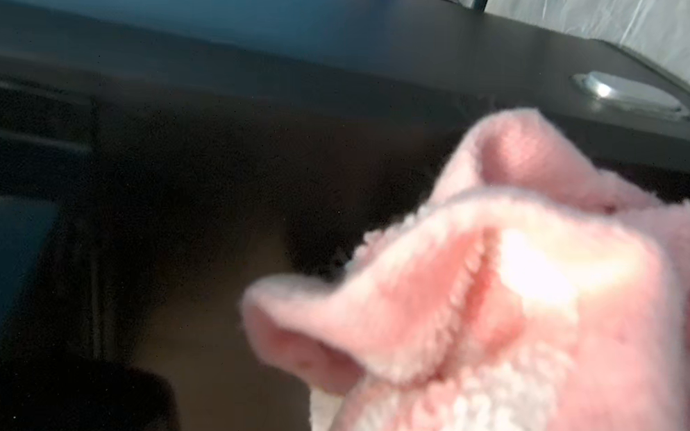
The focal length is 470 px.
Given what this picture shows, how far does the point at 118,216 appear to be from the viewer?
3.59 inches

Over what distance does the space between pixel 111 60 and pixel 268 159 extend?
0.03m

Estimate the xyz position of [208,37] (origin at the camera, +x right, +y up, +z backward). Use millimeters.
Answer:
(-24, 30, -87)

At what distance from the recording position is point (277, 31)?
0.10m

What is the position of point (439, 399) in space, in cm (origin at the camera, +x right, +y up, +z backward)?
(1.3, -2.3, -6.6)

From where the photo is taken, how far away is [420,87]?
0.296 feet

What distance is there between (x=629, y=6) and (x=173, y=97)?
0.564ft

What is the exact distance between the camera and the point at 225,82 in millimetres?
82

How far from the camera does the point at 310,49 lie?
0.306 ft

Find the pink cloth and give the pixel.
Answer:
[510,351]

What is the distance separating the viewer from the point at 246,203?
0.302 ft

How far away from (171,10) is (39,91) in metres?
0.03

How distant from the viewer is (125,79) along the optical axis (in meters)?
0.08

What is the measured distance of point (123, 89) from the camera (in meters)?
0.08
